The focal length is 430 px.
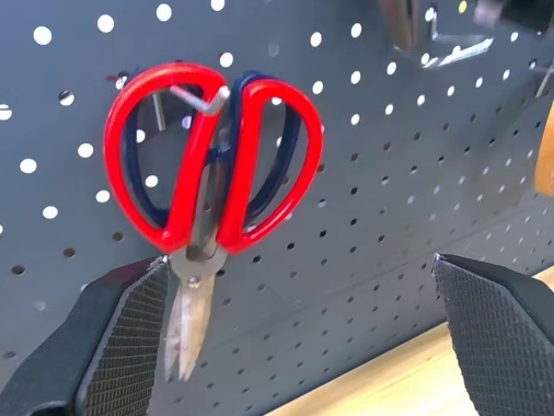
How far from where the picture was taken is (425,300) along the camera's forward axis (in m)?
0.386

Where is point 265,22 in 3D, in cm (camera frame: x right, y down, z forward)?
(-0.5, -8.5, 20.1)

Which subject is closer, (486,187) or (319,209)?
(319,209)

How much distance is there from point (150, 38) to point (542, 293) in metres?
0.167

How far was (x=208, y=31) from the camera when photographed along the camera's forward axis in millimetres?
190

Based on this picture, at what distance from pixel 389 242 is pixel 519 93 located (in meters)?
0.135

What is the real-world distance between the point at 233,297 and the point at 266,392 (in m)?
0.124

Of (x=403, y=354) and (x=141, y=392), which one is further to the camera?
(x=403, y=354)

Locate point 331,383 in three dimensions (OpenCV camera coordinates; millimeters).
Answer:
(45, 146, 350)

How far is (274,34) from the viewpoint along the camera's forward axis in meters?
0.205

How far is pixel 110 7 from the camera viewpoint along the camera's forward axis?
0.554ft

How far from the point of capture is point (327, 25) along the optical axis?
0.702 feet

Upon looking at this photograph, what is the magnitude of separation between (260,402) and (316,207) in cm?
19.1

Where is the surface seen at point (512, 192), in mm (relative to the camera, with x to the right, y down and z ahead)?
(194, -13, 357)

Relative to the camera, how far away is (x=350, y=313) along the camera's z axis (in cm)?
34.8

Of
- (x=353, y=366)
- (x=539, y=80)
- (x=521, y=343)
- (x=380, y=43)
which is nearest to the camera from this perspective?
(x=521, y=343)

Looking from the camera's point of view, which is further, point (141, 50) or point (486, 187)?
point (486, 187)

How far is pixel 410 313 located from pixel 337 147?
0.206 m

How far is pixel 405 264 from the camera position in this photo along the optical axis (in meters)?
0.344

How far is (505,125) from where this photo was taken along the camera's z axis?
0.310m

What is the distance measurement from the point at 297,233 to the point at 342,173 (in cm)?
4.6

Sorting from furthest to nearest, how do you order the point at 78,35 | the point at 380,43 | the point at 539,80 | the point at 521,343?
the point at 539,80
the point at 380,43
the point at 78,35
the point at 521,343

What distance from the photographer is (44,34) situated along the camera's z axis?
163 mm
